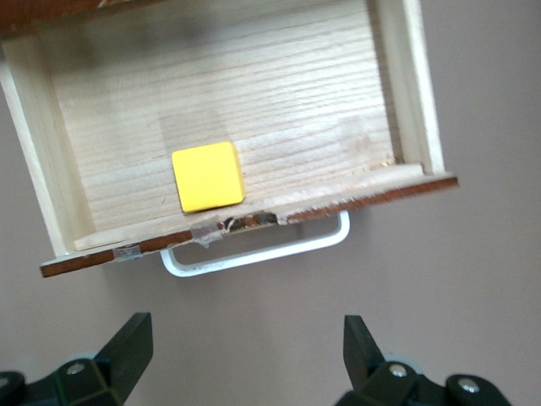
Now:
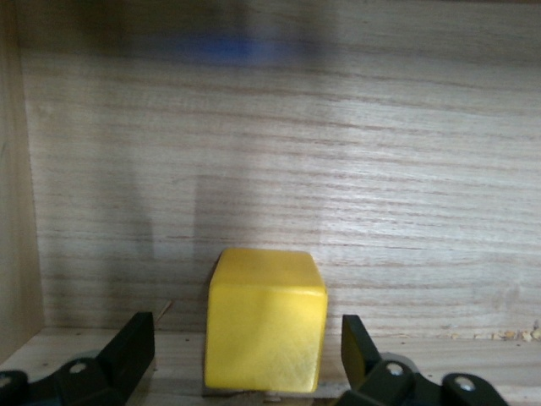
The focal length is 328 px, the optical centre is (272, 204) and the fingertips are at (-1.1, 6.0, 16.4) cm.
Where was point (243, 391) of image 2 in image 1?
[204, 210]
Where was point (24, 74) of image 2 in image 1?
[55, 87]
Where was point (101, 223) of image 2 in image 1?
[114, 160]
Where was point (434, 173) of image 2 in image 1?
[291, 80]
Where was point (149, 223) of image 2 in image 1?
[140, 153]
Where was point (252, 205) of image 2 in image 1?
[194, 126]
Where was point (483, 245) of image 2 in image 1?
[336, 114]
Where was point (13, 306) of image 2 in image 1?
[77, 212]
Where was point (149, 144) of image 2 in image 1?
[129, 108]
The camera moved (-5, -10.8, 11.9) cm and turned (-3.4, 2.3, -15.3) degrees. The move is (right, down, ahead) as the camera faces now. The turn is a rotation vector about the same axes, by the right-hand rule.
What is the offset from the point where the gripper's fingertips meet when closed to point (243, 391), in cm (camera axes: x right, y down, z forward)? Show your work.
In image 1: (204, 210)
Lens distortion: small
Without the rotation = (204, 210) rotated by (3.4, -2.3, 15.3) degrees = (194, 171)
Disparity in y = 171 - 391 = -220 px
Pixels from centre = 171 - 204 = -33 px
Depth = (focal length * move down - pixels from centre * move ahead) / disparity = (328 * (-10.8) - (-33) * 11.9) / (-220) = (-3542.4 - (-392.7)) / (-220) = -3149.7 / (-220) = 14.3 cm
Right of the camera = (x - centre x) * depth / focal length = (243 - 272) * 14.3 / 328 = -1.3 cm
Down from the camera = (y - centre y) * depth / focal length = (391 - 204) * 14.3 / 328 = 8.2 cm
Offset = (right, down, depth) - fingertips = (-1.3, 8.2, 14.3) - (-1.1, 6.0, 16.4) = (-0.2, 2.2, -2.1) cm
If I closed now, would that point be between the fingertips? no
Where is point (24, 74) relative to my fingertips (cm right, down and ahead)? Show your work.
In image 1: (55, 87)
Lens distortion: small
Without the rotation = (55, 87) rotated by (3.4, -2.3, 15.3) degrees = (73, 3)
Disparity in y = 3 - 74 = -71 px
Pixels from centre = 3 - 204 = -201 px
Depth = (focal length * move down - pixels from centre * move ahead) / disparity = (328 * (-10.8) - (-201) * 11.9) / (-71) = (-3542.4 - (-2391.9)) / (-71) = -1150.5 / (-71) = 16.2 cm
Right of the camera: about -12.4 cm
Down from the camera: about -6.5 cm
Offset = (right, down, depth) - fingertips = (-12.4, -6.5, 16.2) - (-1.1, 6.0, 16.4) = (-11.3, -12.5, -0.2) cm
If I closed now, would that point be between the fingertips? no
